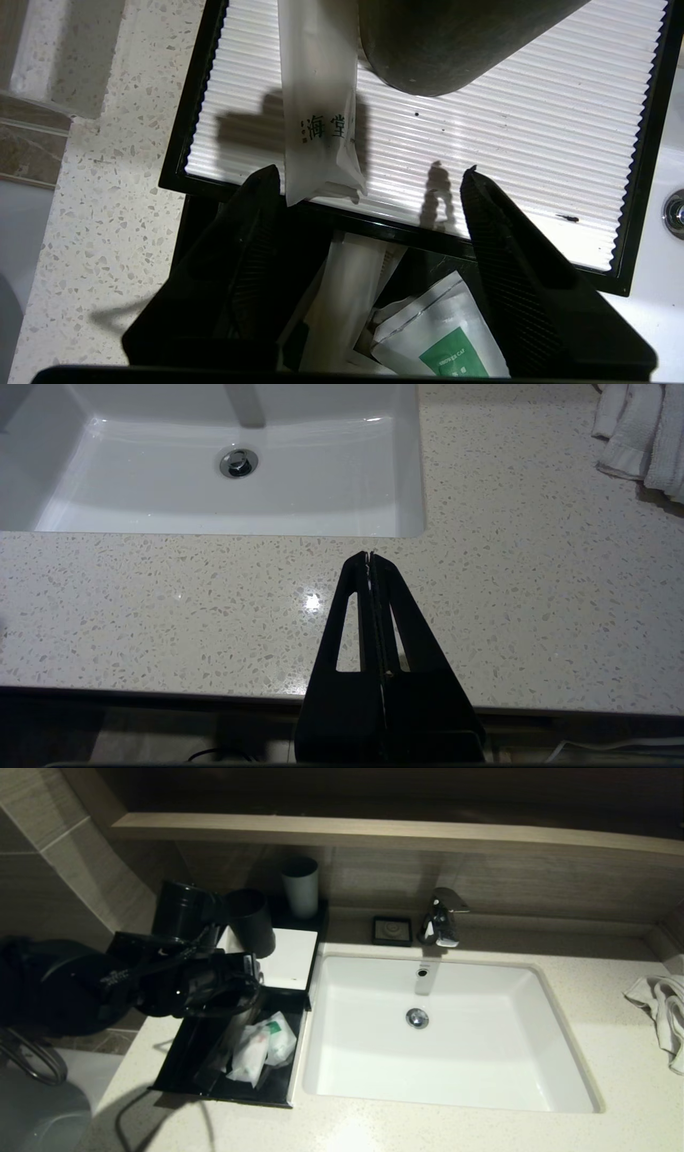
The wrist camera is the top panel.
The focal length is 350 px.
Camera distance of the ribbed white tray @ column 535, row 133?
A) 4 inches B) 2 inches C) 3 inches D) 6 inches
D) 6 inches

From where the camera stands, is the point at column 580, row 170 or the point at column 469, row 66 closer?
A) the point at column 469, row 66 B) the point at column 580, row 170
A) the point at column 469, row 66

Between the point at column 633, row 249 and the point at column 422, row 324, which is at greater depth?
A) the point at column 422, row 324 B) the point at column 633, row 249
A) the point at column 422, row 324

